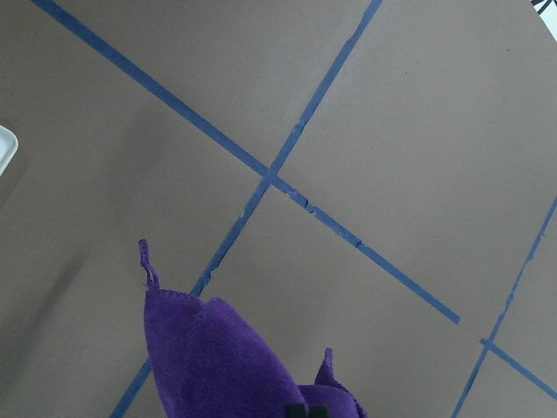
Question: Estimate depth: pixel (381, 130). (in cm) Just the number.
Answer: 44

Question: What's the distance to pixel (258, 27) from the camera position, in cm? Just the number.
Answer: 37

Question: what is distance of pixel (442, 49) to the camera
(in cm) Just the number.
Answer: 47

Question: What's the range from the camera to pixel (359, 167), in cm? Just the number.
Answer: 43

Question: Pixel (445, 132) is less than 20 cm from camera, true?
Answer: no

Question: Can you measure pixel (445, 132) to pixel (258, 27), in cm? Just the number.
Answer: 25

